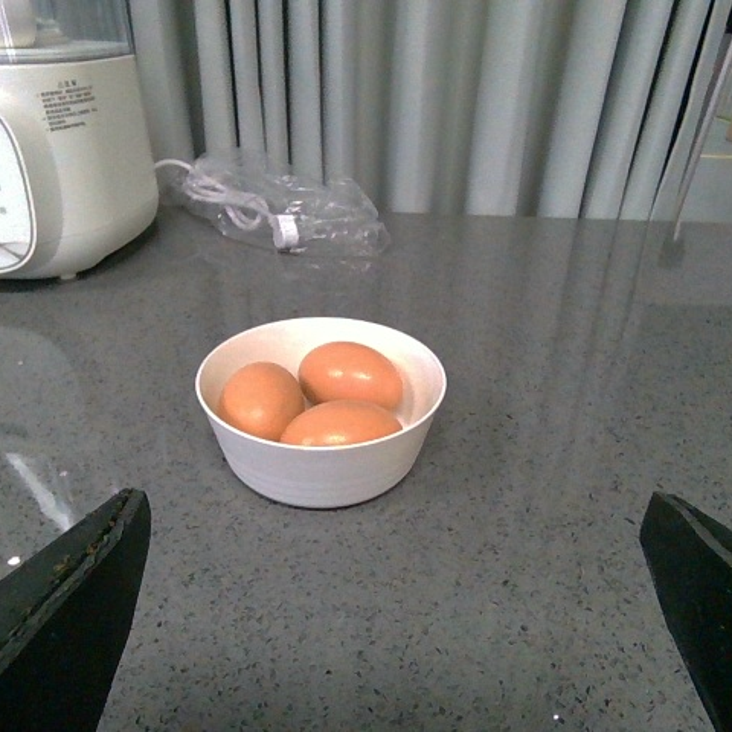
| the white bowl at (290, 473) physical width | 0.11 m |
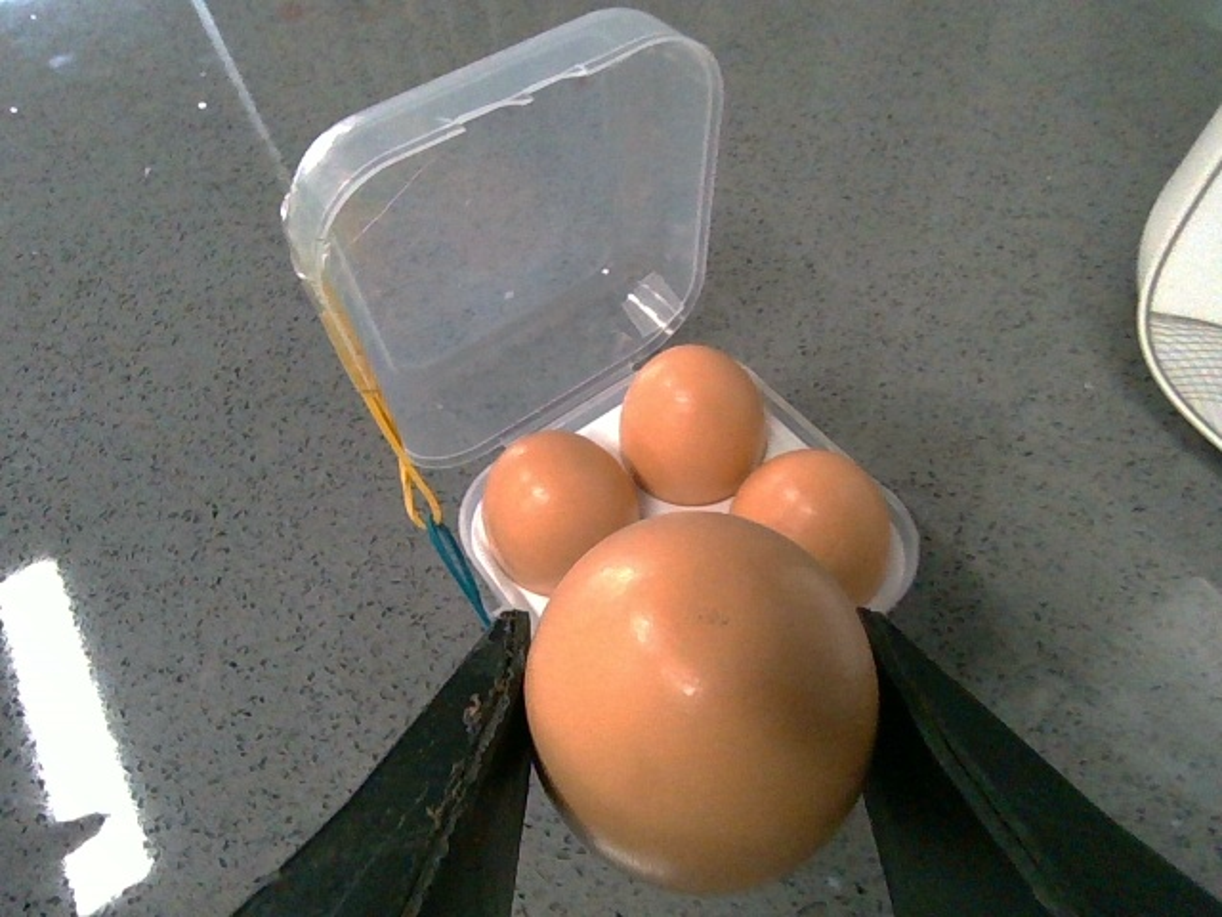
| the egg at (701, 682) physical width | 0.04 m |
